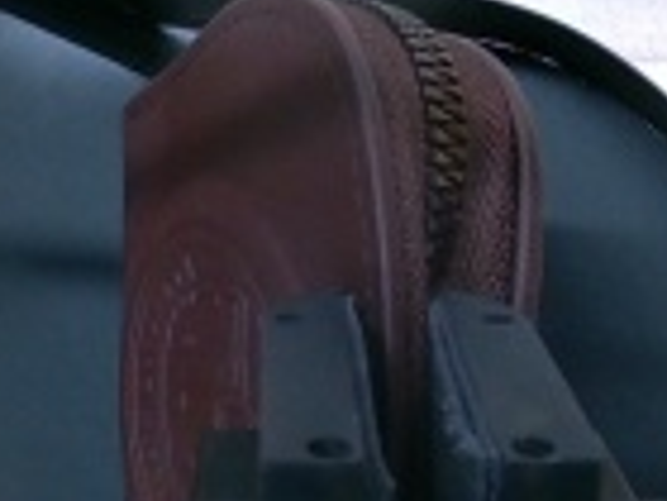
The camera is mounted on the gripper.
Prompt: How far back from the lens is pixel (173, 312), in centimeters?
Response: 16.9 cm

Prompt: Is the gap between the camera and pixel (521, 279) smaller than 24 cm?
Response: yes

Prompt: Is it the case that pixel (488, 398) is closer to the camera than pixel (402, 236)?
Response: yes

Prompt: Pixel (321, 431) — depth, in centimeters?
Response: 8.0 cm

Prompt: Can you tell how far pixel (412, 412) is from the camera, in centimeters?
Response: 9.9 cm

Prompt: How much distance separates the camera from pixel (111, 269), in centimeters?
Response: 23.5 cm

